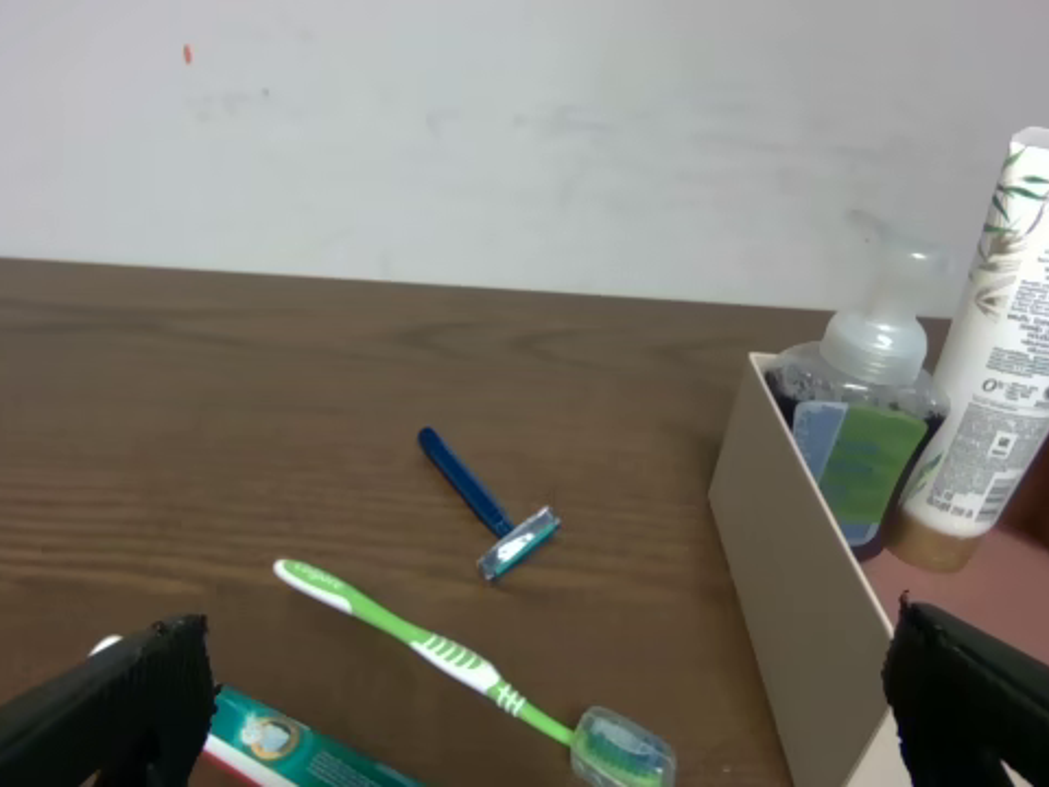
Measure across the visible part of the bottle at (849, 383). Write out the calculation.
Physical size: about 7.3 cm
Opposite edges: (786, 352), (939, 427)
Apparent size = sqrt((939 - 786)^2 + (427 - 352)^2) = 170 px
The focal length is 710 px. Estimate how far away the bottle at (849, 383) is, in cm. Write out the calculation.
Distance = focal length * physical size / apparent size = 710 * 7.3 / 170 = 30.5 cm
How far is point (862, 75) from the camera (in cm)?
54.4
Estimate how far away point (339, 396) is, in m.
0.45
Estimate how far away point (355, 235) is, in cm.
58.4
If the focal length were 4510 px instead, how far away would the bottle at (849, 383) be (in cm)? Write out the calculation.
Distance = focal length * physical size / apparent size = 4510 * 7.3 / 170 = 193.7 cm
